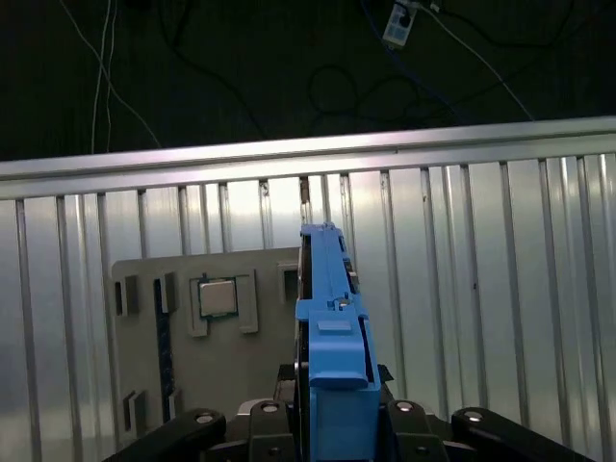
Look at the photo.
Q1. So how far is the surface at 442,251 from the surface at 57,242? [m] Leave out the unit.
A1. 0.38

Q2. So how far is the surface at 351,47 from the surface at 63,129? [m] Leave out the unit.
A2. 0.96

Q3. So how far is the surface at 577,412 from the surface at 273,85? [m] Leave out the unit.
A3. 1.13

Q4. Estimate the extra distance from the camera to the surface at 273,85 compared with the surface at 577,412. [m] Leave out the unit.
A4. 0.84

